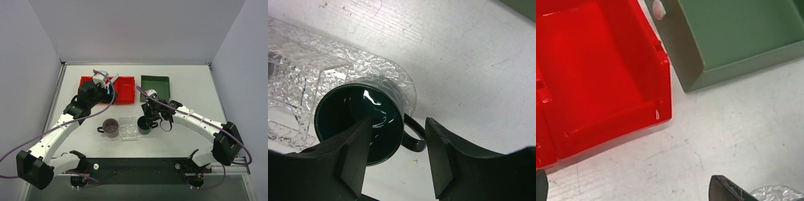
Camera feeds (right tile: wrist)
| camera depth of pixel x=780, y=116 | 44.7 cm. |
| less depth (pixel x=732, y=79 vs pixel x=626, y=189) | Pixel x=626, y=189. |
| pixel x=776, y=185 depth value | 41.3 cm. |
